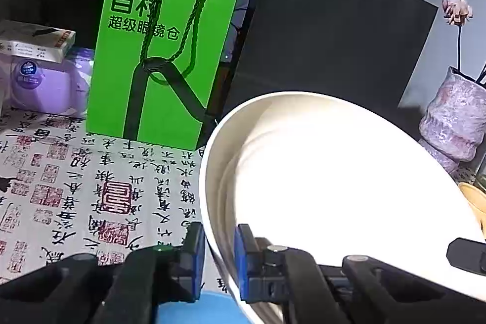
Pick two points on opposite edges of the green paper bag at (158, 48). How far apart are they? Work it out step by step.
Actual size ≈ 17.2 cm
Opposite edges: (98, 36), (218, 61)
Apparent size = √((218 − 98)² + (61 − 36)²) = 123 px
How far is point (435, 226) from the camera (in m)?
0.221
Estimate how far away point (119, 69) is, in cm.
49.9
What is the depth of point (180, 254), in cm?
10.3
